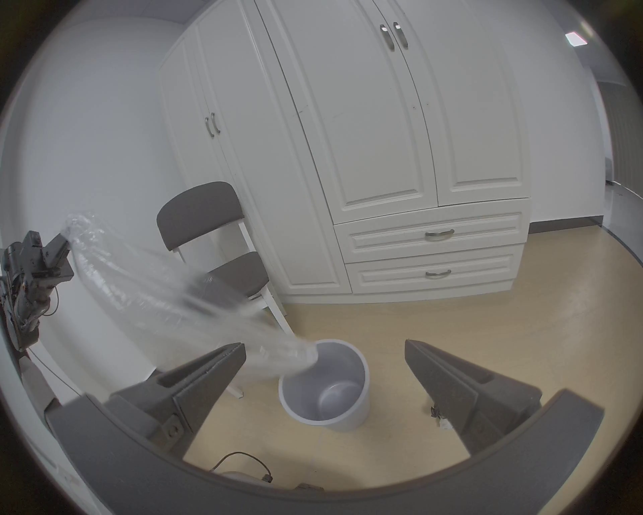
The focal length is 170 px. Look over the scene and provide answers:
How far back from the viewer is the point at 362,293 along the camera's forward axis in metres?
0.827

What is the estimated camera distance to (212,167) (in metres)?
0.703

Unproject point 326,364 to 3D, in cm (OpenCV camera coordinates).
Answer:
(1.4, 33.2, 48.9)

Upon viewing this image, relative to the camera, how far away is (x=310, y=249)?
786 millimetres

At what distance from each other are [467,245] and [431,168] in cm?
32.2

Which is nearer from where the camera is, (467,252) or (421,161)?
(421,161)

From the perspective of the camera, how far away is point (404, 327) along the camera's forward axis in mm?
665

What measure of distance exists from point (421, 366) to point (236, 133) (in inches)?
34.50

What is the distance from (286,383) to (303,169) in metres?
0.690

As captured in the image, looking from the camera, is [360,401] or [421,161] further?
[421,161]

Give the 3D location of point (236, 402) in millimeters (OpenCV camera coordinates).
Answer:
(-356, 599, 541)

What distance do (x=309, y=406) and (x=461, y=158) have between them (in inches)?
36.09

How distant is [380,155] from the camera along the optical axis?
1.651ft

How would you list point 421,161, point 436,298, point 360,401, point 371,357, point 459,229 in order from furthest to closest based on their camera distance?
point 436,298
point 371,357
point 459,229
point 421,161
point 360,401

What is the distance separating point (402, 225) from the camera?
0.597 metres

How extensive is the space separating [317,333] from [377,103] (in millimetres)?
942

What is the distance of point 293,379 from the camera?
417mm

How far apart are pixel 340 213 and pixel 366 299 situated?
0.452 metres

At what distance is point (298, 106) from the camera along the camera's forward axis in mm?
482

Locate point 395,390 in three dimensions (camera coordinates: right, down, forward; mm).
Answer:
(242, 432, 457)

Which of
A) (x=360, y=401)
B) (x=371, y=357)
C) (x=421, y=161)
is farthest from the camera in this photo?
(x=371, y=357)

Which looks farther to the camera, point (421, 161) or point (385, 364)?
point (385, 364)

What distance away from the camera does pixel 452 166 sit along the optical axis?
44.1cm
